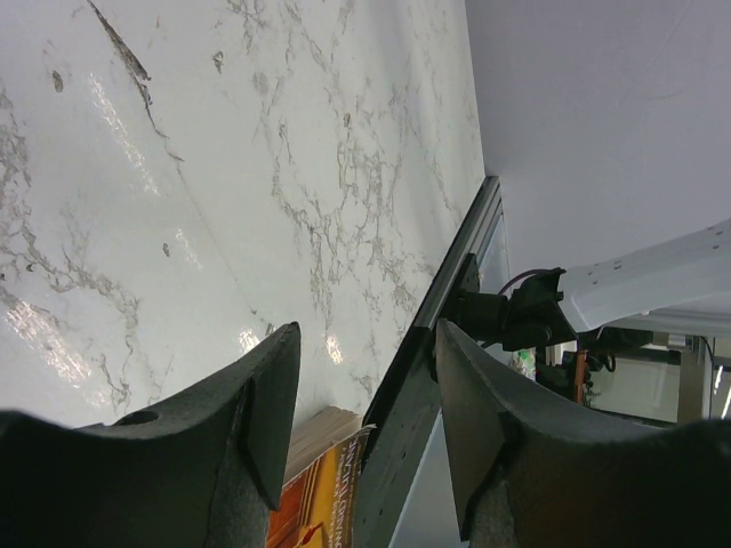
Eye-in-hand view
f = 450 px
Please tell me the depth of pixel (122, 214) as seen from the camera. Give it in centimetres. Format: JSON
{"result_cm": 19.1}
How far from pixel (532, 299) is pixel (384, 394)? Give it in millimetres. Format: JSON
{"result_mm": 210}
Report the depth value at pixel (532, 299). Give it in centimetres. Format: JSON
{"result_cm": 51.5}
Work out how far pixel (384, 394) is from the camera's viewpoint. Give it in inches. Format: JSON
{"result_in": 17.2}
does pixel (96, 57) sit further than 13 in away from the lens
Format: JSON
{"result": false}
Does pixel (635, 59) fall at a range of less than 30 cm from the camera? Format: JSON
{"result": false}
